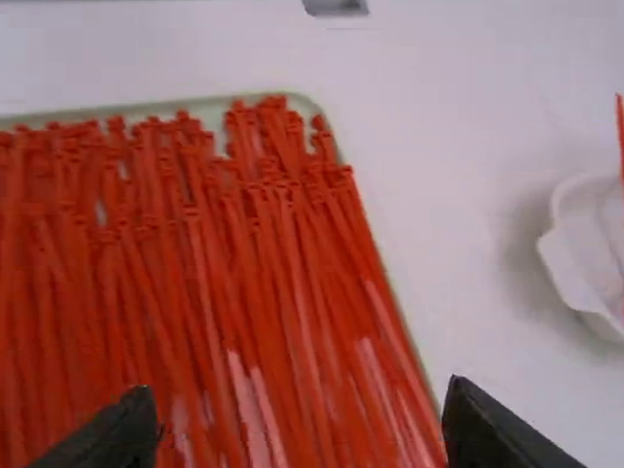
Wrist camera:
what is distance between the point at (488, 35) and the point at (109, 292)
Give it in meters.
I get 0.445 meters.
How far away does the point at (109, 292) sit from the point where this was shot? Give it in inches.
The point at (109, 292) sits about 10.3 inches away.
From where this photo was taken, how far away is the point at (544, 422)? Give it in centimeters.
Somewhere near 30.5 centimeters.
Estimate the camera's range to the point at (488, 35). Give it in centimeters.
Estimated at 48.2 centimeters.
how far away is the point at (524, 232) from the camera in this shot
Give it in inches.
14.7 inches.
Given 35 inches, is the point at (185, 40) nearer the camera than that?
Yes.
